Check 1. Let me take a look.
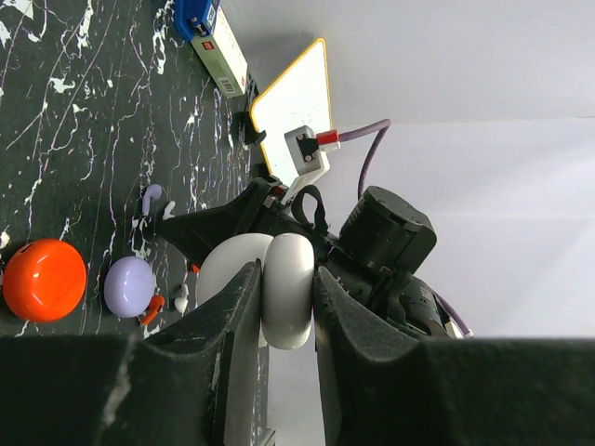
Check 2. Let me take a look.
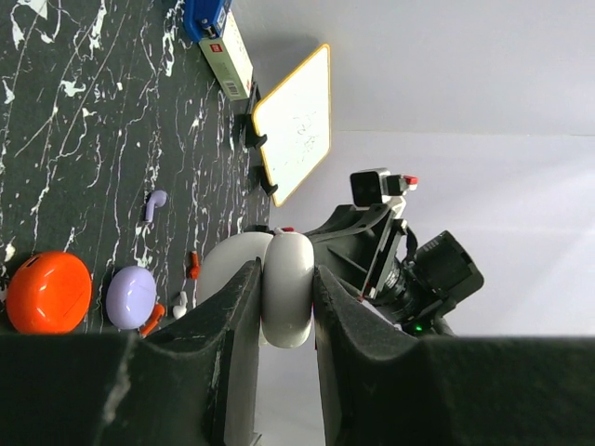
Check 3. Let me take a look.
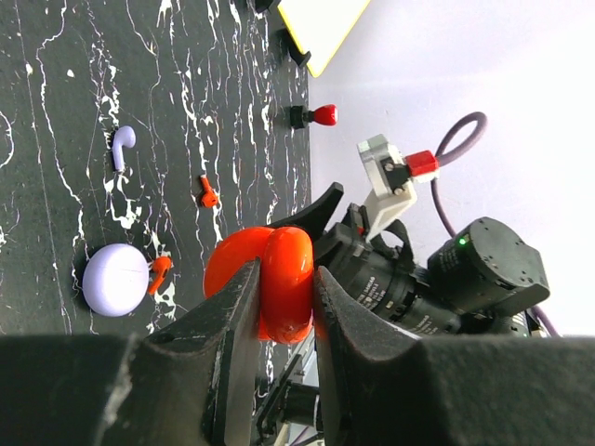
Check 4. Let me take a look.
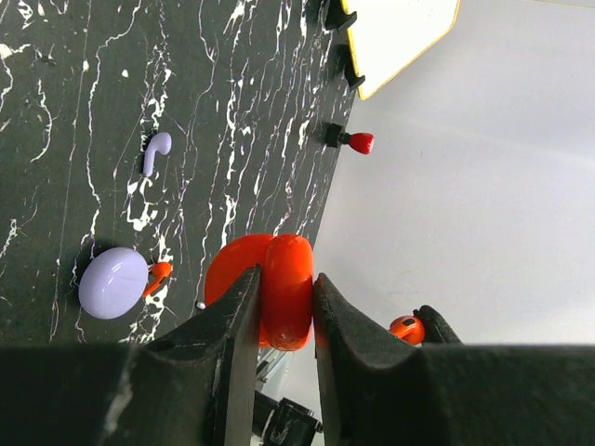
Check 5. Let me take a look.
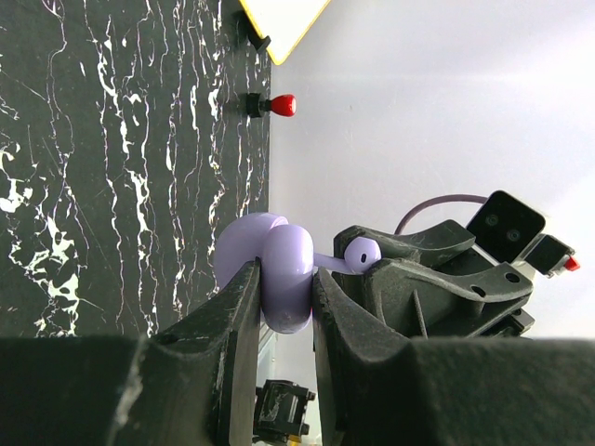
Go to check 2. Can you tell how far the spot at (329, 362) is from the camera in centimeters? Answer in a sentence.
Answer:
The depth of the spot at (329, 362) is 8.2 cm.
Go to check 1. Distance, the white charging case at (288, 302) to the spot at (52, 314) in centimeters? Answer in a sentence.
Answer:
The estimated distance from the spot at (52, 314) to the white charging case at (288, 302) is 16.3 cm.
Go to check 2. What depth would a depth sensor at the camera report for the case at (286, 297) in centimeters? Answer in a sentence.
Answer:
Relative to the camera, the case at (286, 297) sits at a depth of 13.0 cm.
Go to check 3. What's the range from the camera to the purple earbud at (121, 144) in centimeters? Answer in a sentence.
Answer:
The z-distance from the camera to the purple earbud at (121, 144) is 25.6 cm.
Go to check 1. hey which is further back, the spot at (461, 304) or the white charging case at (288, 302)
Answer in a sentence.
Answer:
Of the spot at (461, 304) and the white charging case at (288, 302), the more remote from the camera is the spot at (461, 304).
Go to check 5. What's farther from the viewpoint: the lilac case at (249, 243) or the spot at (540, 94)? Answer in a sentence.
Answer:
Comparing the lilac case at (249, 243) with the spot at (540, 94), the object at greater depth is the spot at (540, 94).
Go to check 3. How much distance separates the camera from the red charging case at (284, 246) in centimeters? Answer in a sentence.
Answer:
Along the camera's viewing axis, the red charging case at (284, 246) is 13.9 cm out.
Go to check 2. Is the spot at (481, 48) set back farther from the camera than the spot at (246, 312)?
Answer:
yes
